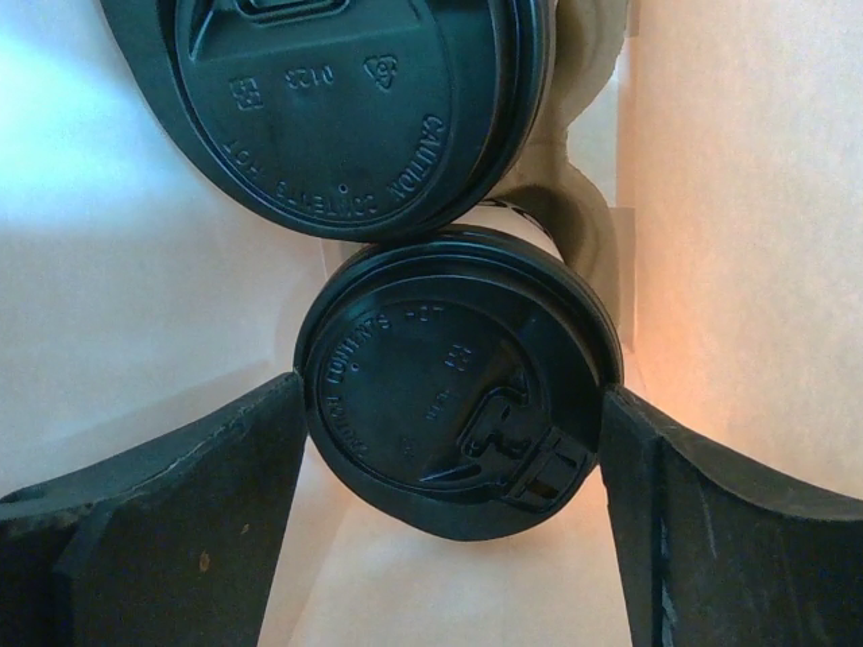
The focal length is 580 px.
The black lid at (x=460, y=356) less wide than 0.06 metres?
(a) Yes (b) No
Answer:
(b) No
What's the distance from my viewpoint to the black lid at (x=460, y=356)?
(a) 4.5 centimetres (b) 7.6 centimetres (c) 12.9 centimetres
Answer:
(c) 12.9 centimetres
